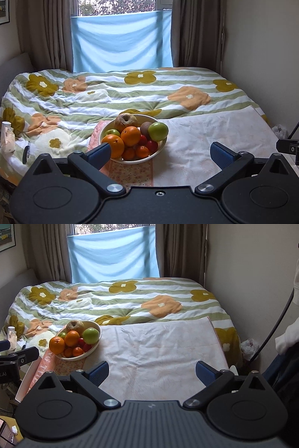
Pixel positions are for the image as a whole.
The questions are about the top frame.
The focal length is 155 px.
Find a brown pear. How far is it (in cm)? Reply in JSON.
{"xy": [126, 121], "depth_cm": 45.5}
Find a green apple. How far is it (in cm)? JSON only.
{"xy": [158, 131], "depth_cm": 40.8}
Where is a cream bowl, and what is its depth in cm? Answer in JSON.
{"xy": [157, 151], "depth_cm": 38.5}
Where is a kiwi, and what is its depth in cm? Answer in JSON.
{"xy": [145, 128], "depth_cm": 45.1}
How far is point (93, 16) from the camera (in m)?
1.30
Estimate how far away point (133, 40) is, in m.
1.53
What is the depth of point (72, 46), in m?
1.38
